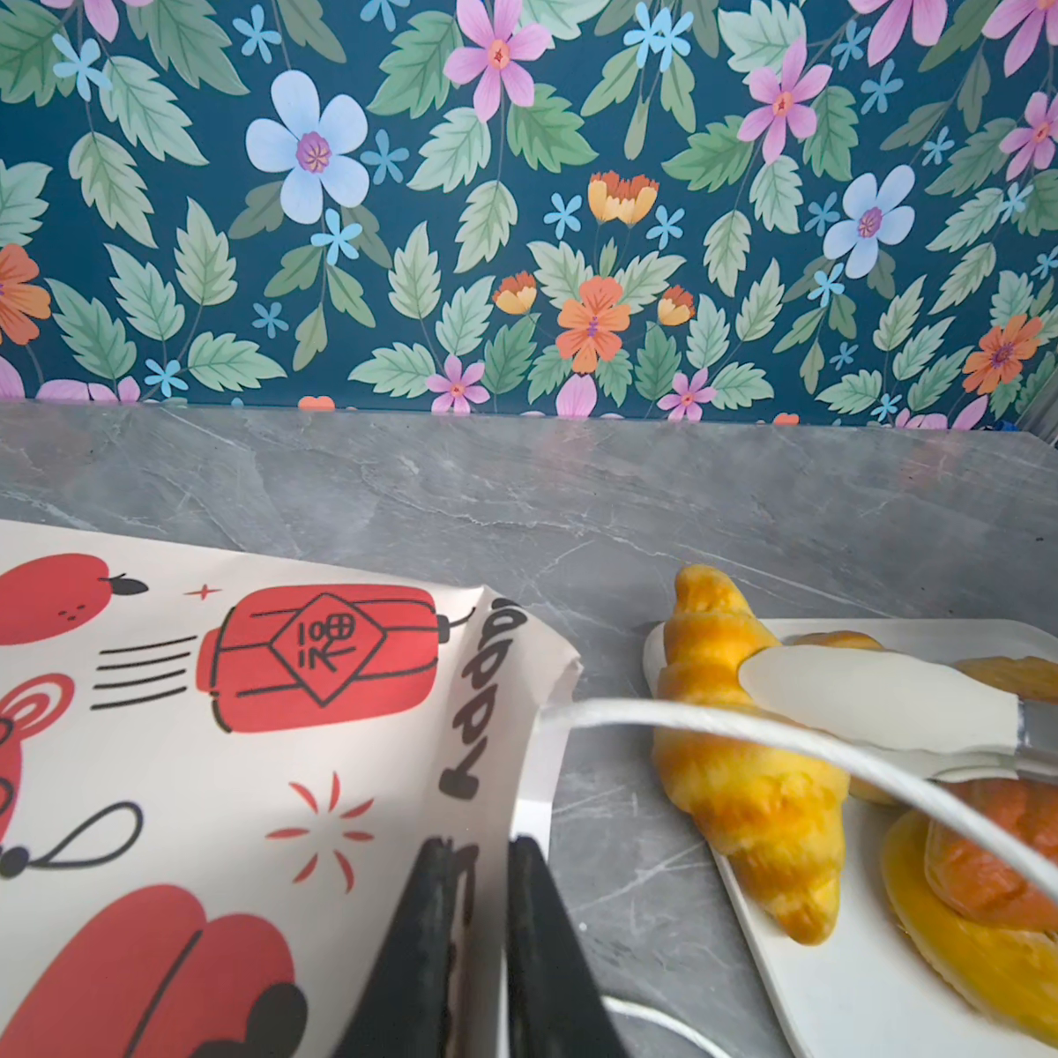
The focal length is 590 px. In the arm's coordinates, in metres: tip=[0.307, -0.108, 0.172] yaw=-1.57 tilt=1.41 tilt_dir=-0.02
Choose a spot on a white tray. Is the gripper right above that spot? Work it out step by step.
White tray: pixel (859, 997)
Where the gripper would land: (476, 877)
Offset right in the picture ≈ 0.171 m
Offset up in the picture ≈ 0.041 m (as if seen from straight overhead; perspective puts the point's pixel below the landing spot)
Picture right, in the arm's axes = (cos(yaw), sin(yaw)) = (cos(-1.57), sin(-1.57)) = (0.001, -1.000)
Picture up, in the arm's axes = (-sin(yaw), cos(yaw)) = (1.000, 0.001)
Move = offset right * picture right + offset up * picture up = 0.171 * (0.001, -1.000) + 0.041 * (1.000, 0.001) = (0.041, -0.171) m
Target = tip + move = (0.307, -0.108) + (0.041, -0.171) = (0.348, -0.279) m
Length of the move = sqrt(0.041^2 + (-0.171)^2) = 0.176 m
Lined up (within 0.02 m)? 0.176 >= 0.02, so no
